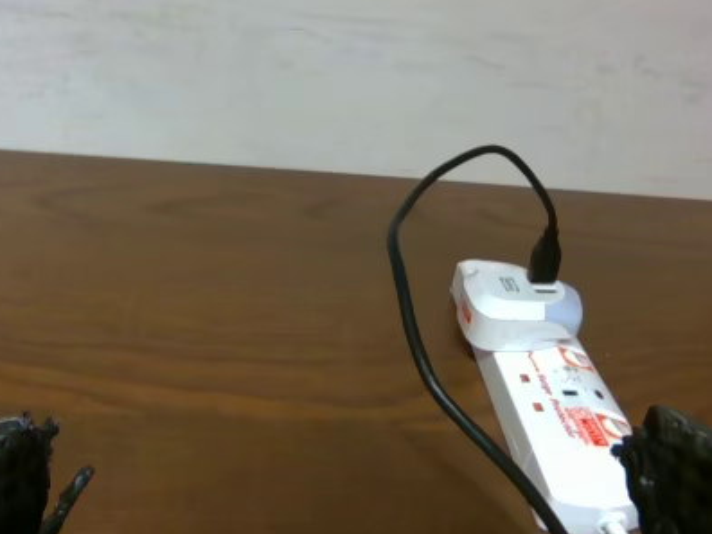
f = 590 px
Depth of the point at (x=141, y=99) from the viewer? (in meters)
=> 0.573 m
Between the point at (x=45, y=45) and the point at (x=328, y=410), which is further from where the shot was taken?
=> the point at (x=45, y=45)
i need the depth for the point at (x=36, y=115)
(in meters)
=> 0.574 m
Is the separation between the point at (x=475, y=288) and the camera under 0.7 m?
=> yes
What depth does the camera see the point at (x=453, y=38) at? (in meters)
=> 0.563 m
